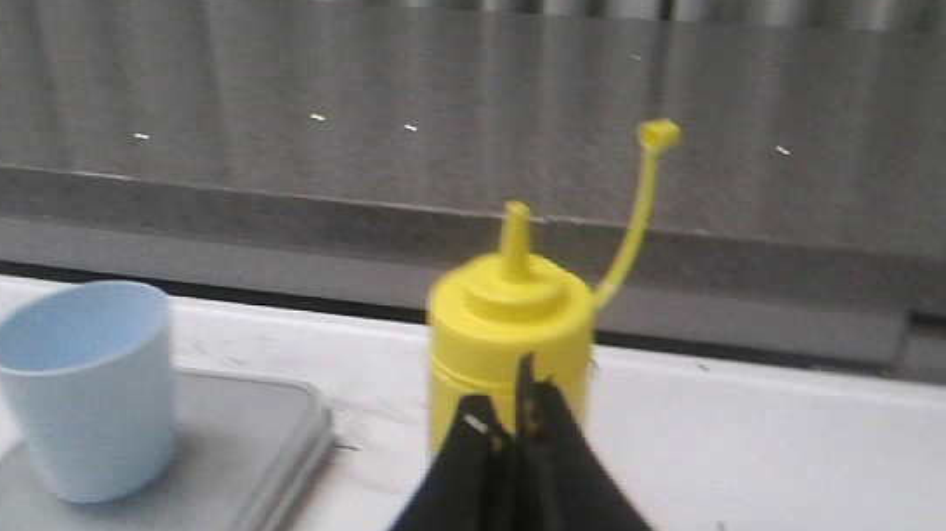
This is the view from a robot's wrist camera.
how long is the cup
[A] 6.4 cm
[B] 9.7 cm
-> B
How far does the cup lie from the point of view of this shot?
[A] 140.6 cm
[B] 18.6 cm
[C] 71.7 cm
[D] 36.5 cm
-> D
